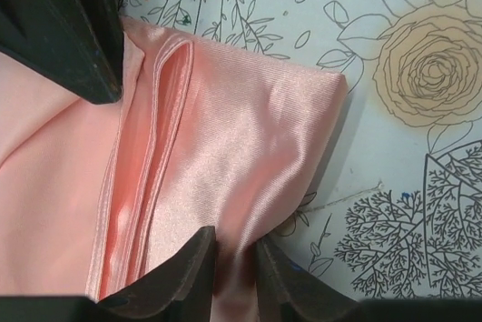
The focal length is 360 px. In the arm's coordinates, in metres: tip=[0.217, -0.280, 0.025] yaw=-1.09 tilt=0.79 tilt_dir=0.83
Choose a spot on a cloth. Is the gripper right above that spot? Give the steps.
Cloth: at (217, 132)
Where the gripper would land: (233, 237)
Offset right in the picture ≈ -0.008 m
Offset up in the picture ≈ 0.044 m
Picture right, in the arm's axes = (cos(yaw), sin(yaw)) = (cos(-1.09), sin(-1.09)) = (0.462, -0.887)
Picture up, in the arm's axes = (-sin(yaw), cos(yaw)) = (0.887, 0.462)
Move = offset right × picture right + offset up × picture up = -0.008 × (0.462, -0.887) + 0.044 × (0.887, 0.462) = (0.035, 0.027) m
Target = tip + move = (0.217, -0.280) + (0.035, 0.027) = (0.252, -0.253) m
Distance to move = √(0.035² + 0.027²) = 0.044 m
Lined up (within 0.02 m)? 0.044 ≥ 0.02, so no
